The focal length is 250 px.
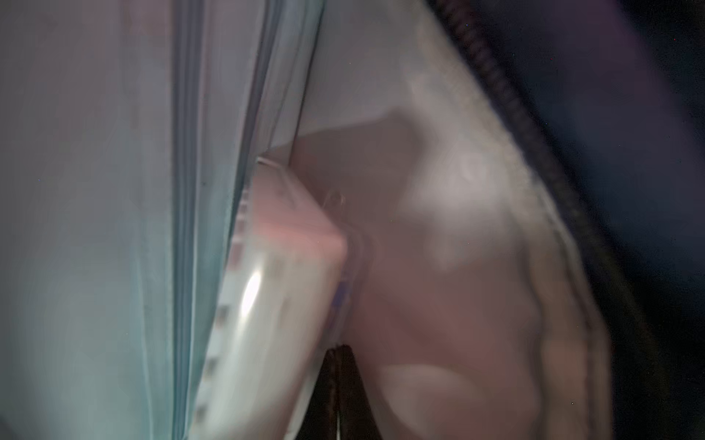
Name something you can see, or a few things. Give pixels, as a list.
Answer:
- glossy pale pack [275, 305]
- dark zip [495, 75]

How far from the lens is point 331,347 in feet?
0.305

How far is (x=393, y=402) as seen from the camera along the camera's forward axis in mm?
105

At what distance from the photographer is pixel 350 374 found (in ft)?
0.246

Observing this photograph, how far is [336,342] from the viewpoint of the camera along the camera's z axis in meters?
0.104

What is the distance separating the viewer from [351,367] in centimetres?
7.7
